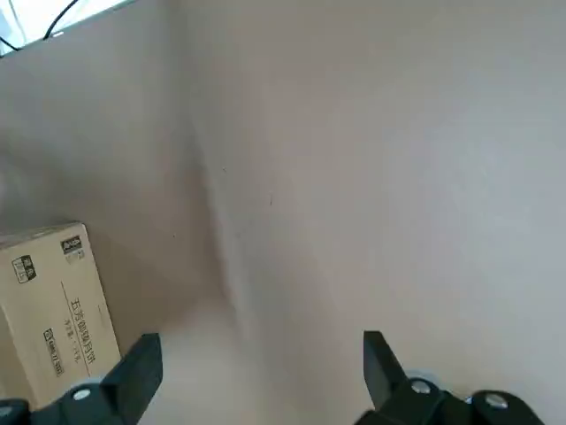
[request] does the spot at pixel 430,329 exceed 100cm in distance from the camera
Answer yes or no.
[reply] no
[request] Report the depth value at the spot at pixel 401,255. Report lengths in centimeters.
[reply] Roughly 58.1cm from the viewpoint.
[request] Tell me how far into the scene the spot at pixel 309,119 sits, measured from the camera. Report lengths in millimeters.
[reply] 563mm, roughly.
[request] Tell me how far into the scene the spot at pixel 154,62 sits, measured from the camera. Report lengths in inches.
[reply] The spot at pixel 154,62 sits about 22.5in away.
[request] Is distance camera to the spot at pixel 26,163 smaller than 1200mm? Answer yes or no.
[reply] yes
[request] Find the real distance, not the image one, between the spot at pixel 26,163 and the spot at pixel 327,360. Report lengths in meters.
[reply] Roughly 0.665m.
